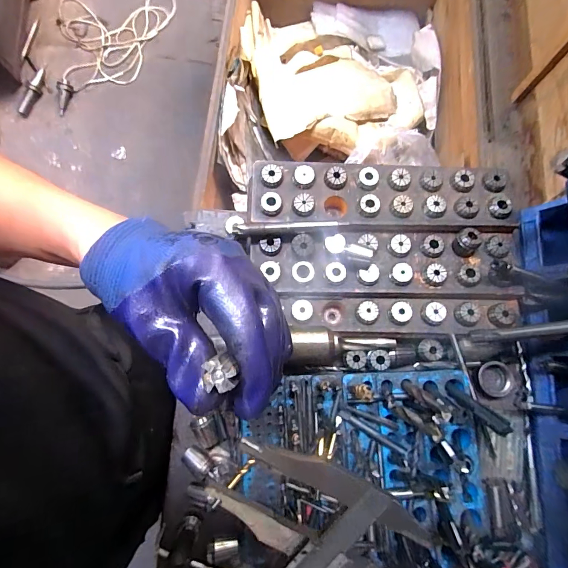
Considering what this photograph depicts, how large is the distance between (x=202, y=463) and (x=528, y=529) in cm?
43.7

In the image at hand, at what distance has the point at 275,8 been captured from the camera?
1.097m

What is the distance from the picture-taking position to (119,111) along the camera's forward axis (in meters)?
1.496

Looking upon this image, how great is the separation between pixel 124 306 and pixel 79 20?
1851mm

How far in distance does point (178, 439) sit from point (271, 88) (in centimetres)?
81.5

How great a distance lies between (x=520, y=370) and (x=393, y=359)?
188 mm

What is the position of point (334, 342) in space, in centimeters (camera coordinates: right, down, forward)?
(6.6, 7.7, 46.7)

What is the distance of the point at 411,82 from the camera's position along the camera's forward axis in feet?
2.904

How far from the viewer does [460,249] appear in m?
0.488

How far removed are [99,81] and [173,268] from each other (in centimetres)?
163.8

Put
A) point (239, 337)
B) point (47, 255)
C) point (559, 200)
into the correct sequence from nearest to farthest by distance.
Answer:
point (239, 337) → point (47, 255) → point (559, 200)

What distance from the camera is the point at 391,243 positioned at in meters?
0.497

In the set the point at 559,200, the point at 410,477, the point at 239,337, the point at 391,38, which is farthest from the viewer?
the point at 391,38

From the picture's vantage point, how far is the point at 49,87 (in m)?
1.448

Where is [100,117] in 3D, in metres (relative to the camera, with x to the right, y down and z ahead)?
(-0.769, -0.698, 1.500)

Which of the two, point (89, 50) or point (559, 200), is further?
point (89, 50)

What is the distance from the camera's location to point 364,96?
831 millimetres

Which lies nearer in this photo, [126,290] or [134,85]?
[126,290]

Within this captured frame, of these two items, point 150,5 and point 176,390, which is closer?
point 176,390

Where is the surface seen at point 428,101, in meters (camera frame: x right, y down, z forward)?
(0.348, -0.439, 0.859)

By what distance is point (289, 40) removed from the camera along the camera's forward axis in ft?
3.370

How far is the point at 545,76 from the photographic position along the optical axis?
63.3cm

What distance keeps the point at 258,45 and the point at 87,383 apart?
3.087 ft
